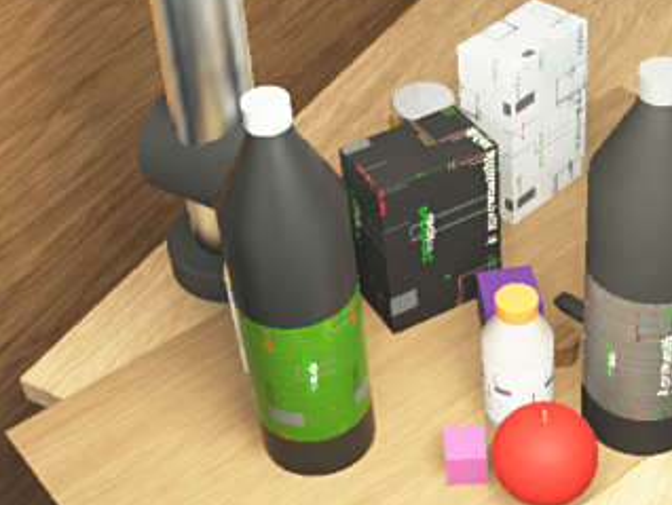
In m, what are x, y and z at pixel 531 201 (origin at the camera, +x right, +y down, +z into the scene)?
(0.177, -0.046, 1.157)

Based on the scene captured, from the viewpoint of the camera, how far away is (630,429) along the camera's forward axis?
92.9cm

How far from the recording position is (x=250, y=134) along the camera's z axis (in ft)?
2.611

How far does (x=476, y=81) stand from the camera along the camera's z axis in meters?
1.085

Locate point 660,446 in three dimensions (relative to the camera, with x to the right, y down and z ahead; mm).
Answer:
(238, 142, 939)

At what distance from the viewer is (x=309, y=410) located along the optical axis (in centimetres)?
91.5

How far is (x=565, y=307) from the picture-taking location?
1.058 metres

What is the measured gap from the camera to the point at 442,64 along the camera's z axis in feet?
4.488

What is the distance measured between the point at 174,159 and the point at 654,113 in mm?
423

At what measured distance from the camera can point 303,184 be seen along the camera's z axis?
0.807 meters

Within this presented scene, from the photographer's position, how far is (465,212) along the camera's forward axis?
102.1 cm

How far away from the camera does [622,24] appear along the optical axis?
1392 mm

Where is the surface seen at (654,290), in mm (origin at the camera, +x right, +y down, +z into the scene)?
(208, 25, 835)
